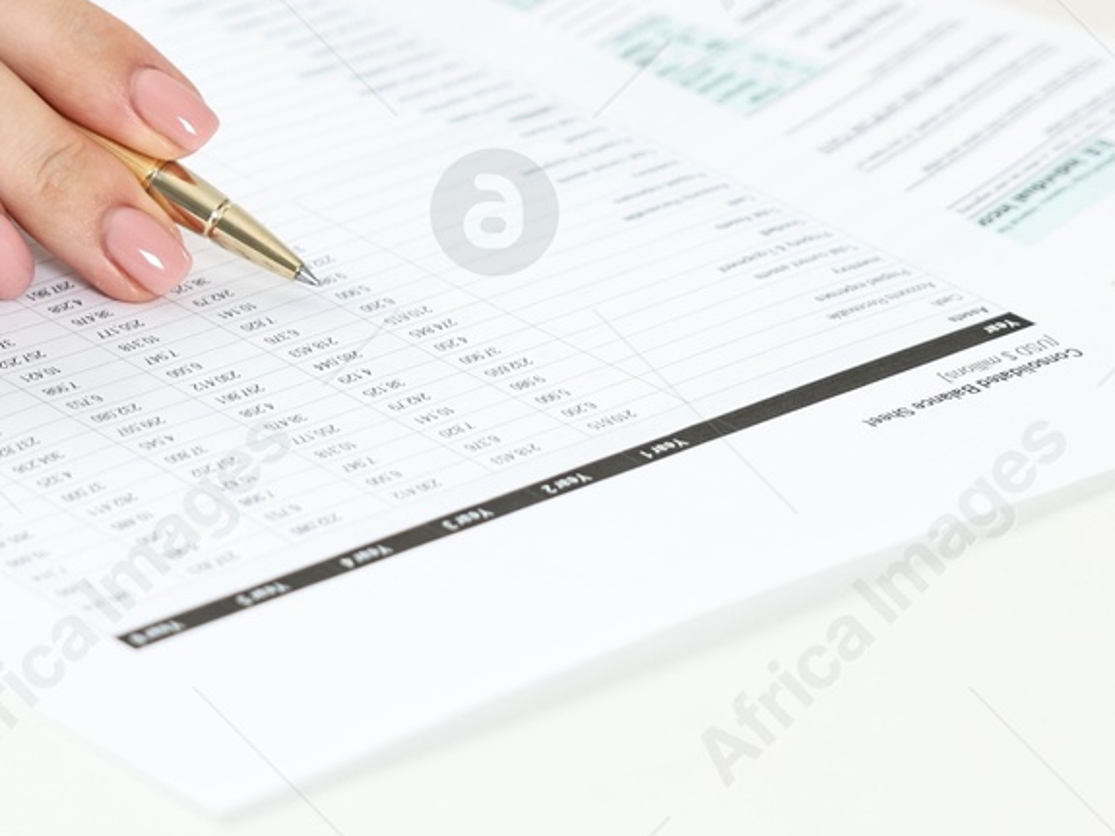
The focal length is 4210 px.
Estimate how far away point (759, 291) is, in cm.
53.5
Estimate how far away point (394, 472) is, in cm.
50.6
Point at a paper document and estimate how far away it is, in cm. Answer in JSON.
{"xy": [346, 419], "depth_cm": 51.6}
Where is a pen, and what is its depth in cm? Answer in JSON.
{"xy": [210, 210], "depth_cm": 54.0}
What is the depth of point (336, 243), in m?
0.547
